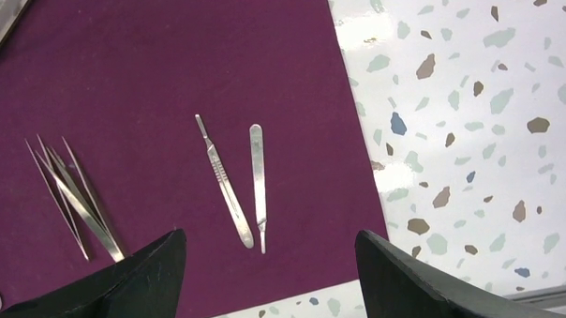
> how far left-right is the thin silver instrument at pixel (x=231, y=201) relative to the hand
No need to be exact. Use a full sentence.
The side-to-side move that centers the gripper on the thin silver instrument at pixel (x=231, y=201) is 0.04m to the left.
